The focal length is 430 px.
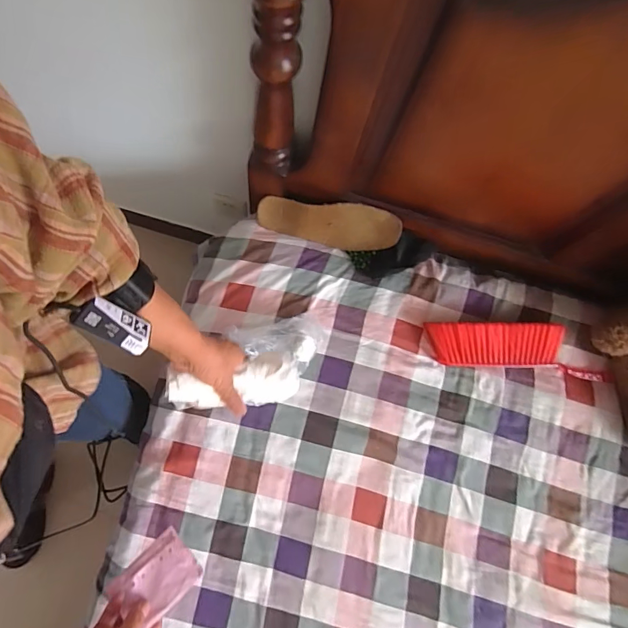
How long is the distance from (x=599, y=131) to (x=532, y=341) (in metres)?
0.35

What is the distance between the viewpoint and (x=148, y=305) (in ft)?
1.41

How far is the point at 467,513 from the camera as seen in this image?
2.401 feet

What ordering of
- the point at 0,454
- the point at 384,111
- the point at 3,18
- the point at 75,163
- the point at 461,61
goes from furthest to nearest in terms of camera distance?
the point at 3,18
the point at 384,111
the point at 461,61
the point at 75,163
the point at 0,454

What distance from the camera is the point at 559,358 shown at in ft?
2.56

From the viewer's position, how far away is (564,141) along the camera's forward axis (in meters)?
0.55

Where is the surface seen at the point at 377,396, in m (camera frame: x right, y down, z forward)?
(0.100, 0.135, 0.744)

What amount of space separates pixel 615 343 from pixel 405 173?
41.5cm

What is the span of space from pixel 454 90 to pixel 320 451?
550 mm

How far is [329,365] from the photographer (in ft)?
2.43

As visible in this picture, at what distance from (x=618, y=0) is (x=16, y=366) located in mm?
547

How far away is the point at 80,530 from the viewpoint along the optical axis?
108.4 centimetres

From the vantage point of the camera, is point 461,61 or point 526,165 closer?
point 461,61

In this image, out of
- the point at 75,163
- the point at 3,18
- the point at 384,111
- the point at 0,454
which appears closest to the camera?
the point at 0,454

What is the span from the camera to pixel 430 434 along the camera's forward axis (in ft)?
2.43

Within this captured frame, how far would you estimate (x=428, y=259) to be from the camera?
809mm

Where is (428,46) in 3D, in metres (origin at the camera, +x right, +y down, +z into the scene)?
(0.120, -0.291, 0.464)

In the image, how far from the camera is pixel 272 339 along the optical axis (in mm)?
704

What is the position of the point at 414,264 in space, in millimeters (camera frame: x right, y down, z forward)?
(174, -93, 791)

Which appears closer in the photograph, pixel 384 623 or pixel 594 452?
pixel 384 623

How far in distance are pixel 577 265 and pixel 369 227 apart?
33.8cm

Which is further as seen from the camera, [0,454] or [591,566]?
[591,566]

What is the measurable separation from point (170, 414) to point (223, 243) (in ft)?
1.05
